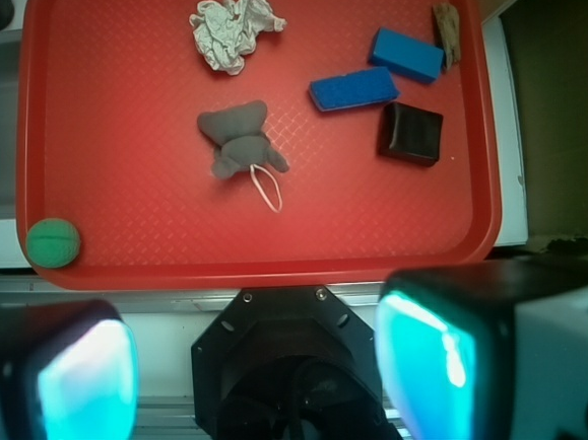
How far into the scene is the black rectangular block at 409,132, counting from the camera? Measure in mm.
About 263 millimetres.
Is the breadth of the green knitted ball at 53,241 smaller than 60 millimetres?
Yep.
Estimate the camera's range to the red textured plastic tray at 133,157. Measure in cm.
Looks like 27.6 centimetres.
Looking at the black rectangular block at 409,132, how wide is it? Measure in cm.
Maybe 4.9 centimetres.
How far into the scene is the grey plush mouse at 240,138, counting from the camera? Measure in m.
Somewhere near 0.253 metres.
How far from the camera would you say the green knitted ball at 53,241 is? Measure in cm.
The camera is 24.9 centimetres from the green knitted ball at 53,241.
